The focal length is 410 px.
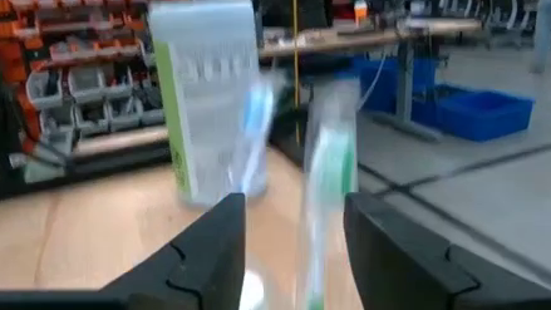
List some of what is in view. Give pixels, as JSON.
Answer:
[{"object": "green brush", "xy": [328, 200]}]

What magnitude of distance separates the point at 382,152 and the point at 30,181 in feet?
8.114

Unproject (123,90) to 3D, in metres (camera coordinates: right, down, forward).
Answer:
(-0.762, -0.321, 1.983)

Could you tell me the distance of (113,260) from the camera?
14.33 inches

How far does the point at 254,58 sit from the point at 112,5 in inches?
70.22

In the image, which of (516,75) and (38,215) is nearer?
(38,215)

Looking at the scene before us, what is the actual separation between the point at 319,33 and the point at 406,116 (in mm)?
997

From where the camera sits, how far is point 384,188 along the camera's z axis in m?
2.262

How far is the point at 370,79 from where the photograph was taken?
3.335 meters

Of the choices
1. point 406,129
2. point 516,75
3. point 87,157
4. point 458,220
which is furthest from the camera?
point 516,75

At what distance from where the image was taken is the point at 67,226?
0.422 metres

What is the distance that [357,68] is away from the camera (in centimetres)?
341.0

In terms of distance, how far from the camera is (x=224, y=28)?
375mm

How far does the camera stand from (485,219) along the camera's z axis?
191.9cm

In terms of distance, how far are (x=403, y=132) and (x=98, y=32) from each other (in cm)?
220.6

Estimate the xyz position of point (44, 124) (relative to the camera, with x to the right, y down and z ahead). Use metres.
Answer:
(-1.126, -0.146, 1.907)

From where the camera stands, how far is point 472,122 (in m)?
2.781

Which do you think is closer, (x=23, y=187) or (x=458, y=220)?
(x=23, y=187)
